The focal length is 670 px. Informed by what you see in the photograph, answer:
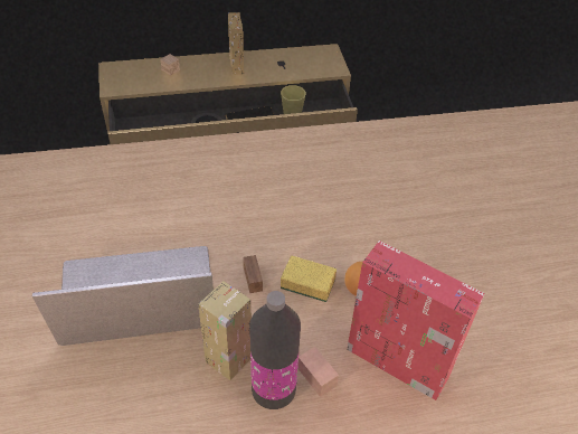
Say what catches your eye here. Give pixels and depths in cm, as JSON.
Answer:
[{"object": "box", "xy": [226, 329], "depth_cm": 119.7}, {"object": "sponge", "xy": [308, 279], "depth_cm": 146.4}, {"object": "block", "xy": [318, 371], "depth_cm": 130.4}]

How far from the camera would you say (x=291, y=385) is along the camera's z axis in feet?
4.11

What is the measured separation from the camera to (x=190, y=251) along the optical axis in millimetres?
1542

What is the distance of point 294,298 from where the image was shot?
4.842 ft

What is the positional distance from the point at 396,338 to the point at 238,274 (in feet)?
1.38

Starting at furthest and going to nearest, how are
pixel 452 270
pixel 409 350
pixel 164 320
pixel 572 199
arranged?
pixel 572 199 → pixel 452 270 → pixel 164 320 → pixel 409 350

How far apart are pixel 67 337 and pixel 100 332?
0.06 m

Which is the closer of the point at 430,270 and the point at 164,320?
the point at 430,270

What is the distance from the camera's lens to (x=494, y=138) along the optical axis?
1.86m

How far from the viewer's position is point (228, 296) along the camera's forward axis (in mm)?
1221

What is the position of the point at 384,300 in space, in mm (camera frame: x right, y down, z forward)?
(172, 151, 1206)

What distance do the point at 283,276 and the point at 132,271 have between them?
1.102 feet

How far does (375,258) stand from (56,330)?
641 millimetres

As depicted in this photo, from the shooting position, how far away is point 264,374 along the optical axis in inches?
47.27

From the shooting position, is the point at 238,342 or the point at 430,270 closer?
the point at 430,270

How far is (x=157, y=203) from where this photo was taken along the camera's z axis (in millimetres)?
1657

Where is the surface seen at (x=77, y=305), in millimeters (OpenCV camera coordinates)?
(-394, 166, 1265)

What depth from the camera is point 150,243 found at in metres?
1.57
